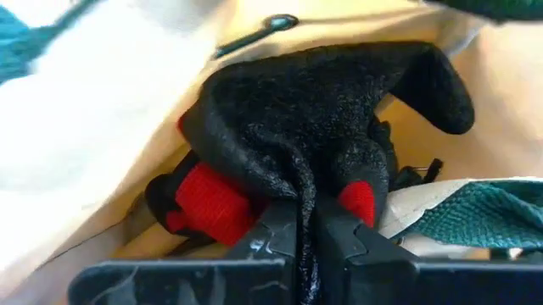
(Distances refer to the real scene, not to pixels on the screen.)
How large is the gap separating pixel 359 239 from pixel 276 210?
0.026m

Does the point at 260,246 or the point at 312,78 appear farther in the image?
the point at 312,78

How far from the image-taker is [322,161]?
0.099 m

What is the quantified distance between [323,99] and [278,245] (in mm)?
57

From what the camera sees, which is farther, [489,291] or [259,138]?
[259,138]

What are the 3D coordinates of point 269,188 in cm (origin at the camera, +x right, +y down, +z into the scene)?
(-0.1, 1.1, 8.9)

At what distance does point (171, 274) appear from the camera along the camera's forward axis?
0.115 ft

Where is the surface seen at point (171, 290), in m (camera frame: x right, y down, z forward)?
(-0.013, 0.018, 0.036)

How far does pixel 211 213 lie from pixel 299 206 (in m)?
0.032

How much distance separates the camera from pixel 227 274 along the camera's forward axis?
0.115 feet

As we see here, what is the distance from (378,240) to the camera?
6.3 cm

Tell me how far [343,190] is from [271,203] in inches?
1.11

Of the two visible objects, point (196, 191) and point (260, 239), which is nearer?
point (260, 239)

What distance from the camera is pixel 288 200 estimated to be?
0.090 m

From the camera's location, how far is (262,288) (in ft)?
0.117

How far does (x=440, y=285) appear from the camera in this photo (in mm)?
35

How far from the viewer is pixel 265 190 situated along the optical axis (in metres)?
0.090
